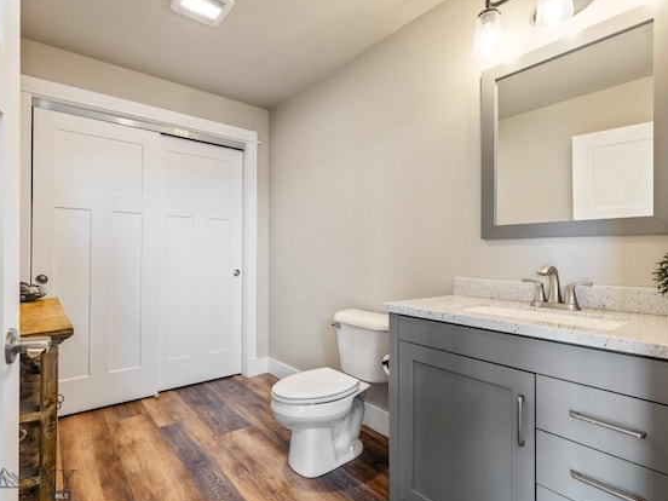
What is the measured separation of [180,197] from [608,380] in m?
2.69

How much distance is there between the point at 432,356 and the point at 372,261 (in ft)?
3.23

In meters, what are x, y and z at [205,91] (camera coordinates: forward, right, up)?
(2.78, -1.01, 1.24)

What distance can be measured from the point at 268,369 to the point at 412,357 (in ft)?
6.74

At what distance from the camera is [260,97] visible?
2909 mm

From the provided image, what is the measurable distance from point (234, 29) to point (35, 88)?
1.26 meters

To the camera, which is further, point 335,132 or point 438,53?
point 335,132

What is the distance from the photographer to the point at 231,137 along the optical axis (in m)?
2.92

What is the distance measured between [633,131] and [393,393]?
4.20 ft

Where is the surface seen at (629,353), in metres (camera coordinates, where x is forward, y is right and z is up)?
(0.89, 0.70, -0.24)

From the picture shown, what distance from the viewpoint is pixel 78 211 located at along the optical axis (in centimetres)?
230

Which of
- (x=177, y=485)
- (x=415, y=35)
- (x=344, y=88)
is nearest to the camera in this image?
(x=177, y=485)

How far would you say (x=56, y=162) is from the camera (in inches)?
87.4

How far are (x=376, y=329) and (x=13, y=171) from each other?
160cm

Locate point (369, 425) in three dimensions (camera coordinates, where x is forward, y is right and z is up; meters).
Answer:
(2.20, 0.21, -1.05)

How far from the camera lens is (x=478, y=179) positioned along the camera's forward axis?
1.72 metres

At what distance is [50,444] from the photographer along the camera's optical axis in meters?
1.09

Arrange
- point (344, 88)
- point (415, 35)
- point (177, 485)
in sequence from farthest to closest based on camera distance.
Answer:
point (344, 88), point (415, 35), point (177, 485)

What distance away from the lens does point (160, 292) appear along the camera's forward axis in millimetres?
2622

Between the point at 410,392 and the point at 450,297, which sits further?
the point at 450,297

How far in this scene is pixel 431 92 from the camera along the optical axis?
1912 mm

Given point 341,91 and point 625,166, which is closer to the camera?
point 625,166

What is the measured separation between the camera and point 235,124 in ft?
9.72
